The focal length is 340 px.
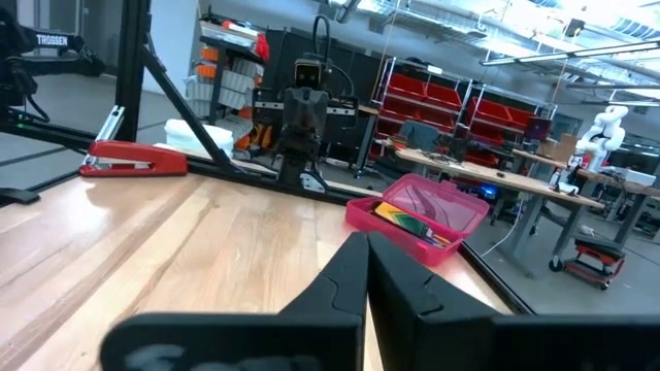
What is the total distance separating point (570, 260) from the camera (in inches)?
122.25

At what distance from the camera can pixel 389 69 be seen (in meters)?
4.253

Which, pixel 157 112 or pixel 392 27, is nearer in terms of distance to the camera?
pixel 157 112

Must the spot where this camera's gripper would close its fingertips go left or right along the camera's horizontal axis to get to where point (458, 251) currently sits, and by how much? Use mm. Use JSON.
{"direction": "right", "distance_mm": 247}

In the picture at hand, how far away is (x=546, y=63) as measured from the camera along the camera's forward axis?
487.6cm

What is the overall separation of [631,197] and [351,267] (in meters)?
4.479

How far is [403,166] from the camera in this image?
3437 mm

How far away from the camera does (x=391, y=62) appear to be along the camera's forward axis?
424.8 cm

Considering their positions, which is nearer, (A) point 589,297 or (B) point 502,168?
(A) point 589,297

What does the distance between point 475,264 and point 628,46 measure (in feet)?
16.849

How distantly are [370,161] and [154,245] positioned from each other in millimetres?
3661

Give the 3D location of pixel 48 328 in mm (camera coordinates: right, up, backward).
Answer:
(-237, -118, -277)

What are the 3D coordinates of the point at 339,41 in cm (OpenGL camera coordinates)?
(11.5, 201.7, -461.9)

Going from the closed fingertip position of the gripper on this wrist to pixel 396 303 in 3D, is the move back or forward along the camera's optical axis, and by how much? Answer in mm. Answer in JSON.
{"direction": "back", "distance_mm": 39}

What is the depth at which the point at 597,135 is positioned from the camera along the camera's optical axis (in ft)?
9.306

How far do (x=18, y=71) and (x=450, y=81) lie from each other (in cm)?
436.1

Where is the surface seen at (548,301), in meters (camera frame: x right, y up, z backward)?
(1.609, -0.850, -2.457)

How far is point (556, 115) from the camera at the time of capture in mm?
4826

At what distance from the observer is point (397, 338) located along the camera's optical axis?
71mm

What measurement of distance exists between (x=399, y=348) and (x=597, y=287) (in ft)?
12.569

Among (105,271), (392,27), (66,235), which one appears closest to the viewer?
(105,271)

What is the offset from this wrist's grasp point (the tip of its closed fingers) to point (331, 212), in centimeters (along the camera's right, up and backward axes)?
(-1.0, -3.6, -60.4)

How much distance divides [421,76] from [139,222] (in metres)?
4.277

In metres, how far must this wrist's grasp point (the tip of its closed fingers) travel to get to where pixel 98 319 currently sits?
0.307

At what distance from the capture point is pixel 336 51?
4.298m

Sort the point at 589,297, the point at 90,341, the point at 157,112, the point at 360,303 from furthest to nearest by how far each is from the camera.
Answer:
the point at 157,112 → the point at 589,297 → the point at 90,341 → the point at 360,303

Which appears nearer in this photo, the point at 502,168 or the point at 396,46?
the point at 502,168
